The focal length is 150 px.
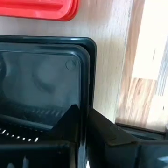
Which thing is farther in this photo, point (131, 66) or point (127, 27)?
point (131, 66)

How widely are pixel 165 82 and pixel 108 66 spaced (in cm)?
18.1

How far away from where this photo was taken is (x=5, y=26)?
0.172 meters

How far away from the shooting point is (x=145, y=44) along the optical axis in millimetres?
281

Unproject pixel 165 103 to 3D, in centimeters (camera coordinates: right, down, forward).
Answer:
(15.2, 3.8, 30.4)

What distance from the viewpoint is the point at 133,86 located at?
0.308 meters

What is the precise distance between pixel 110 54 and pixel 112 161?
11.8 centimetres

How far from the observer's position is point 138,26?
274mm

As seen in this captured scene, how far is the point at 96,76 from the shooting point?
16.6 cm

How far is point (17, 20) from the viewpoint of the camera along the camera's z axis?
0.166 metres

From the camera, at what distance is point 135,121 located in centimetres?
32.9

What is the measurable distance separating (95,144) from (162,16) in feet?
0.870

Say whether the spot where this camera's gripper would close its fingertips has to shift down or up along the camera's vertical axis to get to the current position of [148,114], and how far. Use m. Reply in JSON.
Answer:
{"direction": "down", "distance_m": 0.041}

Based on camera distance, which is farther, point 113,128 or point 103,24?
point 103,24

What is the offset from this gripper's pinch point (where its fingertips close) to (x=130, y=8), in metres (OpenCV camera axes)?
(0.045, -0.088, 0.033)

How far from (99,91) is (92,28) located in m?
0.067

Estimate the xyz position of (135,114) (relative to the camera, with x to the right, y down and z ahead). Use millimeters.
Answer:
(104, 63, 324)

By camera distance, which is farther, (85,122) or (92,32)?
(92,32)

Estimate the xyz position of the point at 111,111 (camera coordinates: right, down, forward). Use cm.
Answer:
(3.1, 3.1, 17.6)

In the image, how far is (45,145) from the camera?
3.4cm

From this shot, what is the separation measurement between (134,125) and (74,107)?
0.879 feet

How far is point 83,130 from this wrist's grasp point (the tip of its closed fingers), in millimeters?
19

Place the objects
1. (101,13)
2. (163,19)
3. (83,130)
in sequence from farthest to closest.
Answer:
(163,19)
(101,13)
(83,130)

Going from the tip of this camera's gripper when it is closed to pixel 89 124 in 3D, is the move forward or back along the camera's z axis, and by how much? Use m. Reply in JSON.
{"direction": "back", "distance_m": 0.030}

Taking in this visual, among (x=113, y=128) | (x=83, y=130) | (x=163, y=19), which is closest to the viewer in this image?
(x=113, y=128)

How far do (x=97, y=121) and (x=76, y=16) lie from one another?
0.113 m

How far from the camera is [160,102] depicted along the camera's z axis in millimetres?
306
